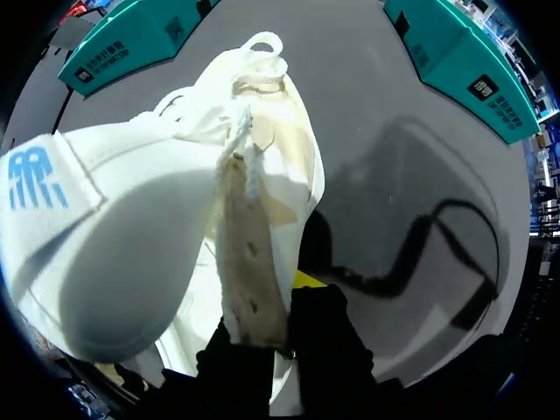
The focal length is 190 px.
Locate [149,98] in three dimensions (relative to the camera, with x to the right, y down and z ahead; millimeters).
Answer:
(-202, -154, 191)

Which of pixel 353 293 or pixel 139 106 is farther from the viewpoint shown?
pixel 139 106

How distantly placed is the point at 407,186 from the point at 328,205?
95 millimetres

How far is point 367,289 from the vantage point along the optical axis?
0.534 ft

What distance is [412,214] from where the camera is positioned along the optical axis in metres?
0.168

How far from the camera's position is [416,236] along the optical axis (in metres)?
0.166

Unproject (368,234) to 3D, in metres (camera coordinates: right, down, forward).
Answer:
(0.084, 0.033, 0.168)

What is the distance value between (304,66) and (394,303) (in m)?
0.303

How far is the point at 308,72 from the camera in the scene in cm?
18.7

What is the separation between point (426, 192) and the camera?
0.556 feet

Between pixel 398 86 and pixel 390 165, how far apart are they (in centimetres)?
12.9

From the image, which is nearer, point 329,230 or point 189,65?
point 329,230

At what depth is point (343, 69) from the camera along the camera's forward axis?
0.186m

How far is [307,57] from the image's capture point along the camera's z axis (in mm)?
189

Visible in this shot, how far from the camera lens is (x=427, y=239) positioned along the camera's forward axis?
165 millimetres

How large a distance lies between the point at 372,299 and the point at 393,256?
5.1 centimetres
